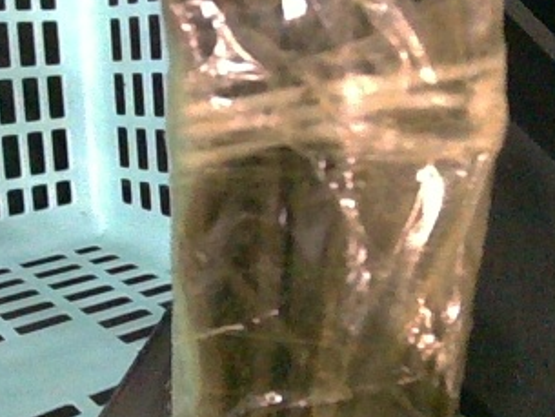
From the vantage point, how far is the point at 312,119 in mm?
67

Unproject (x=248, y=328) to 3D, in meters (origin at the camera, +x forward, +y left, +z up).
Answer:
(0.067, 0.003, -0.011)

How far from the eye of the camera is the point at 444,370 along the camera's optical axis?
7.3 cm

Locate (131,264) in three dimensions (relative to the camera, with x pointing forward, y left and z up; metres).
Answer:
(0.339, 0.069, -0.027)

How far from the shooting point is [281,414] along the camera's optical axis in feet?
0.22

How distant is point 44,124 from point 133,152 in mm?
47

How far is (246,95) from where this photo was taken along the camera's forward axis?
6.7cm

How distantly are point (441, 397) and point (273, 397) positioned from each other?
0.057 ft

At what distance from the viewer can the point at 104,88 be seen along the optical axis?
35.1cm

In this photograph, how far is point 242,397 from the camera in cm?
6.7

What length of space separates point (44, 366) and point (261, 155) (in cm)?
22.8

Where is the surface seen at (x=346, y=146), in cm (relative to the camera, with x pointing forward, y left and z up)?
(6.7, -0.6, 0.6)

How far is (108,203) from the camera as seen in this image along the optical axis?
36.1 cm

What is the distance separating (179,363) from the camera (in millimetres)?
69

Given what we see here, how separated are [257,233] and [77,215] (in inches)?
12.14

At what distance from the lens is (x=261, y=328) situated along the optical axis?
2.64 inches
